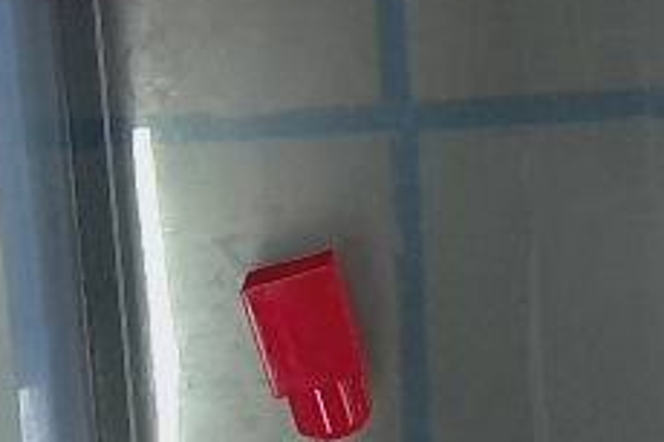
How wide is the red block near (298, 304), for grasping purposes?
Somewhere near 2.9 centimetres.
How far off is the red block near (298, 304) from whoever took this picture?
I'd estimate 41.5 centimetres.
